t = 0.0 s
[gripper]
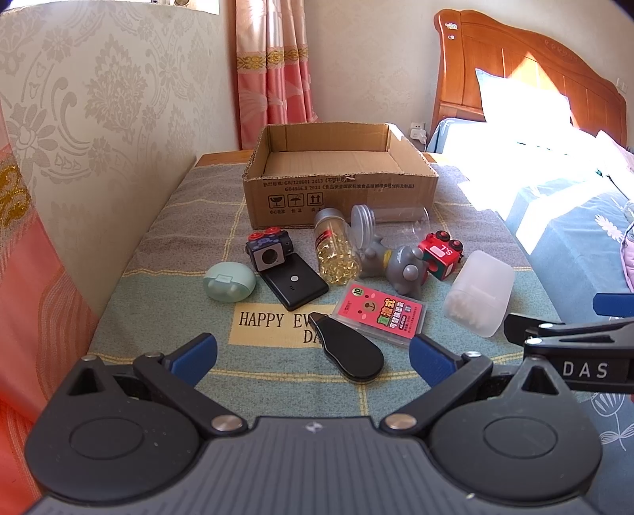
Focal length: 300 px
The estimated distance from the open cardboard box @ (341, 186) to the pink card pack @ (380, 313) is 17 cm.
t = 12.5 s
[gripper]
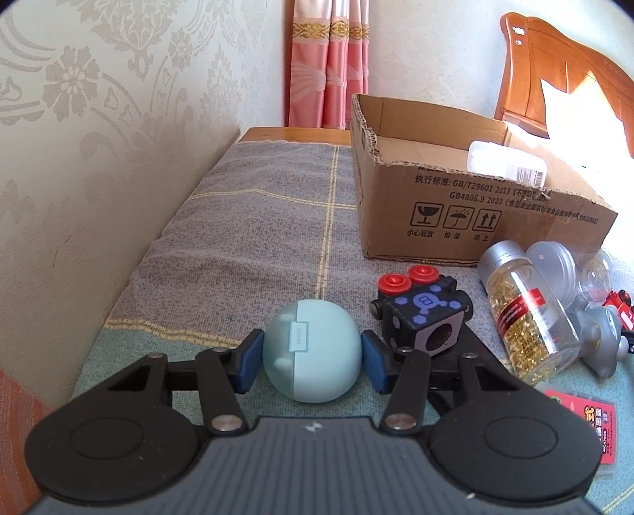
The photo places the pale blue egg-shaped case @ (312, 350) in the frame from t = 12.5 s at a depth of 13 cm.
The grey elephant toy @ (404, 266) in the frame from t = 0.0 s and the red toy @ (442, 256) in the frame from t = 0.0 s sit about 6 cm from each other.
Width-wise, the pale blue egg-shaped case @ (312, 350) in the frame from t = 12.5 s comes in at 5 cm.
